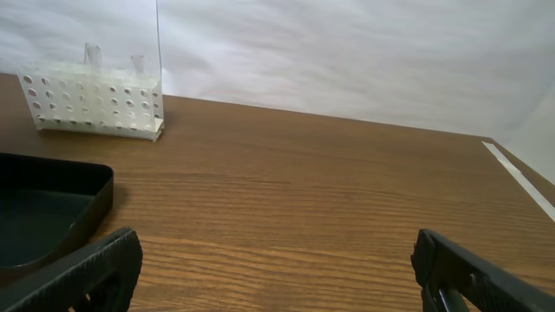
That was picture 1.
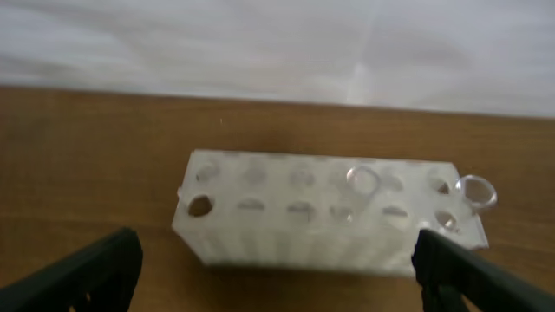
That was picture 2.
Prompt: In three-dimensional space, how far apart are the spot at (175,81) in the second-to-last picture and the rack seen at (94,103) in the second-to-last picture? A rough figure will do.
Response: roughly 8 inches

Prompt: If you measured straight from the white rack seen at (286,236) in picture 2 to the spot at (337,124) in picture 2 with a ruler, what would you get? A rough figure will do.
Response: Around 7 inches, point to point.

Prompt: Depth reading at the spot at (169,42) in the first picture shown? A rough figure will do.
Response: 22 inches or so.

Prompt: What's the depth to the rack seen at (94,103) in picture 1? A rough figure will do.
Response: Approximately 16 inches.

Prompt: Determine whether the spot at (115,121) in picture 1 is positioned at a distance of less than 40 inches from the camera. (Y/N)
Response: Y

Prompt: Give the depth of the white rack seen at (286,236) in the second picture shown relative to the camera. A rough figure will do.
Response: 7 inches.

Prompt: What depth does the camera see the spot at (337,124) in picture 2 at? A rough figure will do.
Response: The spot at (337,124) in picture 2 sits about 13 inches away.

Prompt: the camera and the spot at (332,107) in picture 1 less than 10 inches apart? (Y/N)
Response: N

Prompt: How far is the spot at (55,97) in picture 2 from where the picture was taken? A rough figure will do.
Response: I'd estimate 14 inches.

